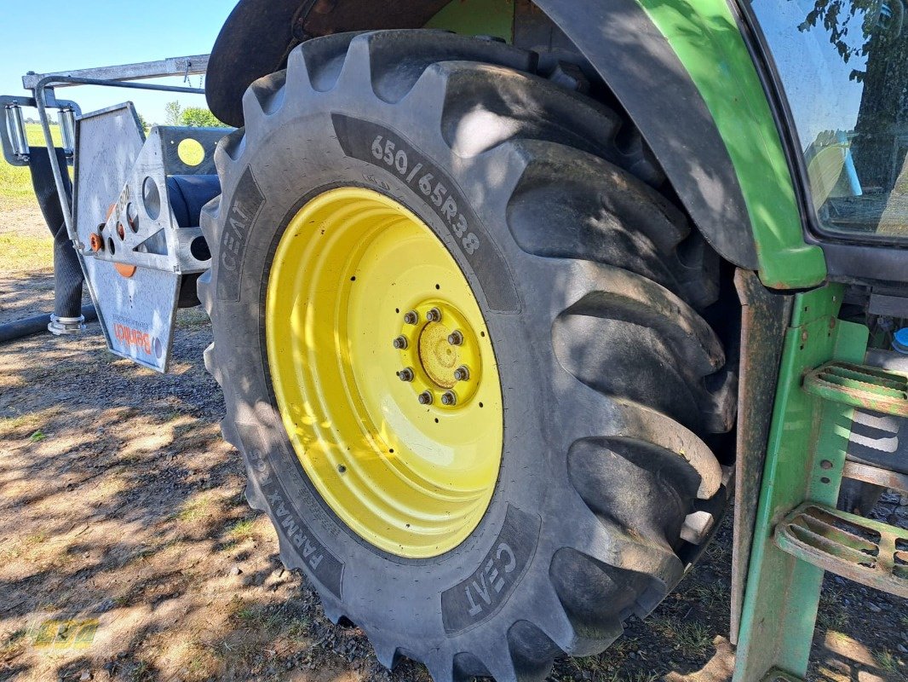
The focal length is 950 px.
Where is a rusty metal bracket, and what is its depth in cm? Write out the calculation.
Pixel: (754, 417)
Endpoints: (734, 643), (754, 272)
Apparent span = √((754 − 734)² + (643 − 272)²) = 372 px
Actual span ≈ 86.0 cm
Depth = focal length × actual span / apparent span = 950 × 86.0 / 372 = 219.6 cm
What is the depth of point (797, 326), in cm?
220.8
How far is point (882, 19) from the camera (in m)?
2.156
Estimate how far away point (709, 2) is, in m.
2.185
